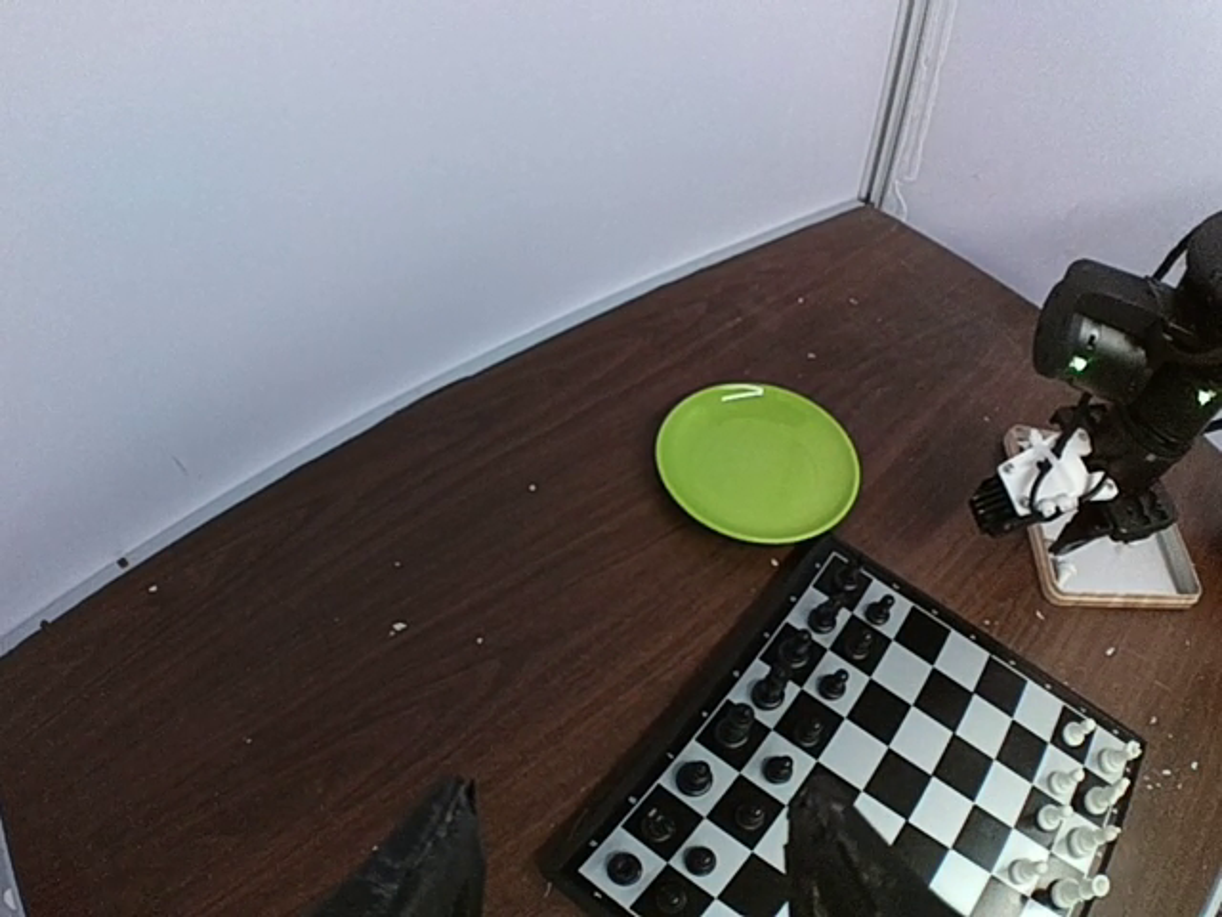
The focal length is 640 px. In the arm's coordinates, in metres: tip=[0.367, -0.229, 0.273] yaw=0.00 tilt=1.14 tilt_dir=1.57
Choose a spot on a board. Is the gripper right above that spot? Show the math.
Board: at (944, 744)
Spot straight below the gripper: (627, 899)
Gap right in the picture ~ 0.186 m
Gap up in the picture ~ 0.077 m
Picture right, in the arm's axes = (cos(yaw), sin(yaw)) = (cos(0.00), sin(0.00)) = (1.000, 0.000)
Picture up, in the arm's axes = (-sin(yaw), cos(yaw)) = (0.000, 1.000)
Move = gap right * picture right + gap up * picture up = 0.186 * (1.000, 0.000) + 0.077 * (0.000, 1.000) = (0.186, 0.077) m
New position = tip + move = (0.367, -0.229) + (0.186, 0.077) = (0.553, -0.152) m
Distance to move = sqrt(0.186**2 + 0.077**2) = 0.201 m
Lined up (within 0.02 m)? 0.201 >= 0.02, so no
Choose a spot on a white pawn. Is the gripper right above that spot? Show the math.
White pawn: at (1075, 734)
Spot straight below the gripper: (627, 899)
Gap right in the picture ~ 0.284 m
Gap up in the picture ~ 0.068 m
Picture right, in the arm's axes = (cos(yaw), sin(yaw)) = (cos(0.00), sin(0.00)) = (1.000, 0.000)
Picture up, in the arm's axes = (-sin(yaw), cos(yaw)) = (0.000, 1.000)
Move = gap right * picture right + gap up * picture up = 0.284 * (1.000, 0.000) + 0.068 * (0.000, 1.000) = (0.284, 0.068) m
New position = tip + move = (0.367, -0.229) + (0.284, 0.068) = (0.651, -0.161) m
Distance to move = sqrt(0.284**2 + 0.068**2) = 0.292 m
Lined up (within 0.02 m)? 0.292 >= 0.02, so no
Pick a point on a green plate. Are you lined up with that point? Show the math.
Green plate: at (753, 457)
Spot straight below the gripper: (627, 899)
Gap right in the picture ~ 0.090 m
Gap up in the picture ~ 0.302 m
Picture right, in the arm's axes = (cos(yaw), sin(yaw)) = (cos(0.00), sin(0.00)) = (1.000, 0.000)
Picture up, in the arm's axes = (-sin(yaw), cos(yaw)) = (0.000, 1.000)
Move = gap right * picture right + gap up * picture up = 0.090 * (1.000, 0.000) + 0.302 * (0.000, 1.000) = (0.090, 0.302) m
New position = tip + move = (0.367, -0.229) + (0.090, 0.302) = (0.457, 0.073) m
Distance to move = sqrt(0.090**2 + 0.302**2) = 0.315 m
Lined up (within 0.02 m)? 0.315 >= 0.02, so no
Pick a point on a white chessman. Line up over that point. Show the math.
White chessman: at (1083, 841)
Spot straight below the gripper: (627, 899)
Gap right in the picture ~ 0.270 m
Gap up in the picture ~ -0.002 m
Picture right, in the arm's axes = (cos(yaw), sin(yaw)) = (cos(0.00), sin(0.00)) = (1.000, 0.000)
Picture up, in the arm's axes = (-sin(yaw), cos(yaw)) = (0.000, 1.000)
Move = gap right * picture right + gap up * picture up = 0.270 * (1.000, 0.000) + (-0.002) * (0.000, 1.000) = (0.270, -0.002) m
New position = tip + move = (0.367, -0.229) + (0.270, -0.002) = (0.637, -0.231) m
Distance to move = sqrt(0.270**2 + (-0.002)**2) = 0.270 m
Already lined up (within 0.02 m)? 0.270 >= 0.02, so no
